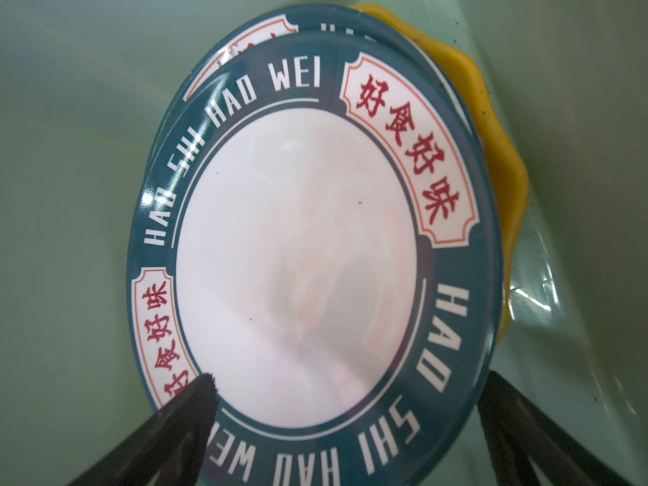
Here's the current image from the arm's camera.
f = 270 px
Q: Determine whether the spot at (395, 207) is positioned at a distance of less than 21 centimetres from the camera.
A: Yep
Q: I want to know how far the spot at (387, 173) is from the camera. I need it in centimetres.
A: Approx. 10.0 centimetres
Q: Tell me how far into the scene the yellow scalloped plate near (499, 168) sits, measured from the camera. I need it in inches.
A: Approx. 3.7 inches
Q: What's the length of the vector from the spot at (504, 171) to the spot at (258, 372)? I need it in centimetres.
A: Approx. 12.7 centimetres
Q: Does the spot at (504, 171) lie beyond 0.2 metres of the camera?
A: Nope
